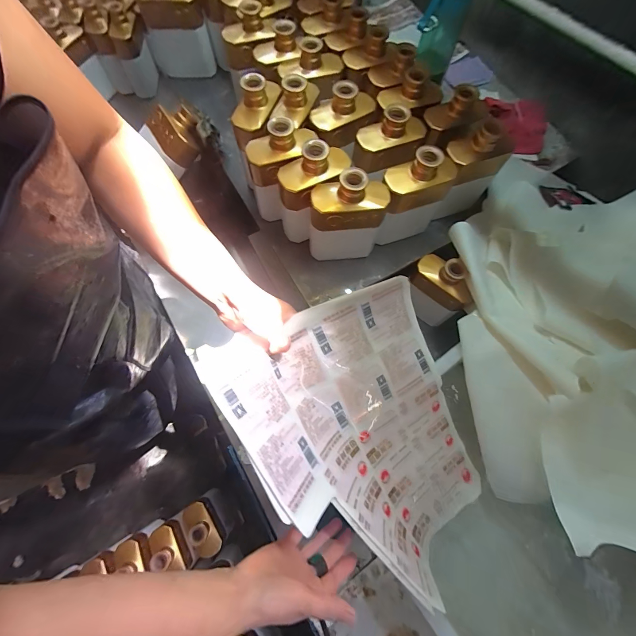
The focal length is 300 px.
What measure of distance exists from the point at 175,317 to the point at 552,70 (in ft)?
2.877

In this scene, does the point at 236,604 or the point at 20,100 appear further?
the point at 236,604

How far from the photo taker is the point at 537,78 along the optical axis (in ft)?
1.853

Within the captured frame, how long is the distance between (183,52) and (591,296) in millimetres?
936

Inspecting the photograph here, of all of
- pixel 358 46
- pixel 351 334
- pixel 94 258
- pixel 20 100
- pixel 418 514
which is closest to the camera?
pixel 20 100

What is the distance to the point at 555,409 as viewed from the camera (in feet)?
1.359

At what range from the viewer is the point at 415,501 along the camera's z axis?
446 mm

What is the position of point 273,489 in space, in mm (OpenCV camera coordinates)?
(-45, 171, 296)

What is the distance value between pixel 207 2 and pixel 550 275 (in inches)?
31.32

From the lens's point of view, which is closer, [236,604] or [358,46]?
[236,604]

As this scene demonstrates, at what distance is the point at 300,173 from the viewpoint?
43.0 centimetres

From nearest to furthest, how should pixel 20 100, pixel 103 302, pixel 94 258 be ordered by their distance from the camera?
pixel 20 100, pixel 94 258, pixel 103 302

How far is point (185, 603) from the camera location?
27.7 centimetres

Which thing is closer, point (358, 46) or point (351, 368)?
point (351, 368)

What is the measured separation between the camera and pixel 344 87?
438 mm

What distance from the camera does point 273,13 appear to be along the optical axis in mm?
522

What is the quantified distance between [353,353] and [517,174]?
1.550 feet

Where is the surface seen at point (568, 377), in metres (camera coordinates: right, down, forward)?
(0.341, 0.081, 0.402)

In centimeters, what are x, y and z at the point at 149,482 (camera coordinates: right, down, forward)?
(-46.3, 45.3, 81.2)

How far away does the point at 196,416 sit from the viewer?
87.2 cm

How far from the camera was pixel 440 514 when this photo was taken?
0.458 m

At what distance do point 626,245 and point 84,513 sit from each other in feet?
4.379

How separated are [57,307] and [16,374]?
0.172 feet
